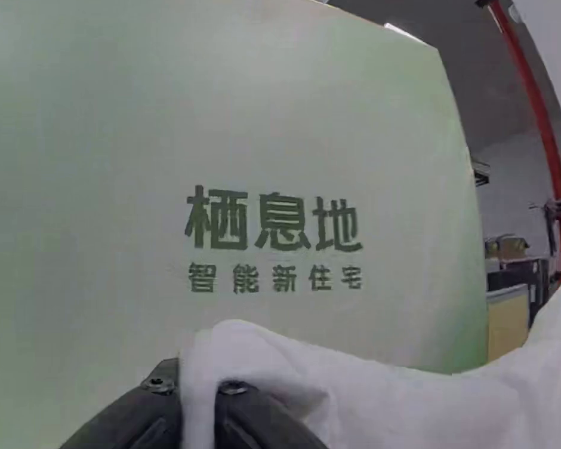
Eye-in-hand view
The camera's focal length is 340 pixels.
Along the viewing direction, how far away is the spot at x=106, y=279?
[a] 32 inches [b] 16 inches
[b]

what is distance of the spot at x=435, y=293 to the camera
[a] 26 inches [b] 93 inches [c] 175 inches [d] 49 inches
[a]

Distance from the spot at x=56, y=314 to the spot at x=189, y=108?
[a] 31 inches [b] 14 inches
[b]

depth from camera for the spot at x=64, y=330
[a] 14 inches [b] 8 inches
[a]

Estimate how far from the lens the spot at x=228, y=251 is.
[a] 4 inches [b] 9 inches [c] 19 inches
[c]

Looking at this photo, what's the depth of the spot at x=189, y=108?
[a] 10 inches [b] 39 inches [c] 20 inches
[c]

